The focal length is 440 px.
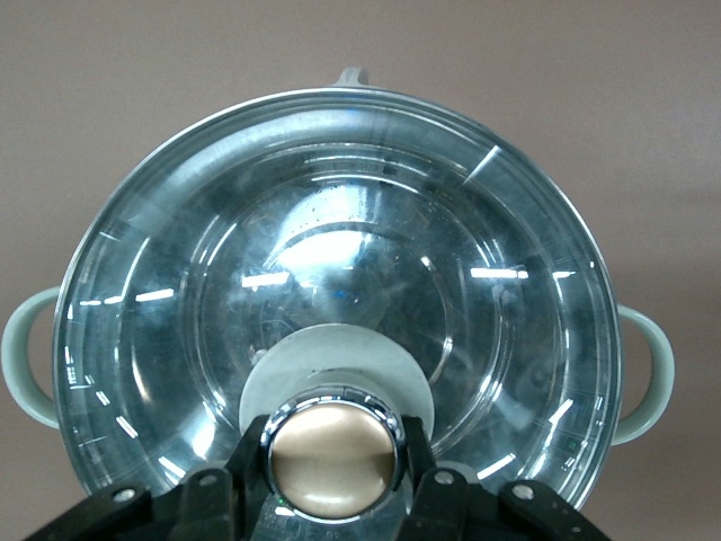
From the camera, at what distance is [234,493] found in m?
0.116

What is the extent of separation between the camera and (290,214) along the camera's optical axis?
0.208 metres

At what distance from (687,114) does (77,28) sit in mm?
424

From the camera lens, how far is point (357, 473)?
13.0 centimetres

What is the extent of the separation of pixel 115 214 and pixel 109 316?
0.047m

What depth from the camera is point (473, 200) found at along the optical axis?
0.200 m

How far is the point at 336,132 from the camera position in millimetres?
182

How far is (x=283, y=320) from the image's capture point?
0.230m

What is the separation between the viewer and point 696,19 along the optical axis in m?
0.297

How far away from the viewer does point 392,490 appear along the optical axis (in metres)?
0.133

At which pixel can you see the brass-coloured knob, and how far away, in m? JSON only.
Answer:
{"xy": [332, 452], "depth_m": 0.130}

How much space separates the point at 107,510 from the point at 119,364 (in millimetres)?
113

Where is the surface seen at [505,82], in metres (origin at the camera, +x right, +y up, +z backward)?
(0.098, 0.133, -0.300)

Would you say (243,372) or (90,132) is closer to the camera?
(243,372)

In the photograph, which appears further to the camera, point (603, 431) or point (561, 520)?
point (603, 431)

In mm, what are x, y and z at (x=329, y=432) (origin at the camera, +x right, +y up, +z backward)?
(-10, -47, -131)

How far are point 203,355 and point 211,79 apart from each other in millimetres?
194
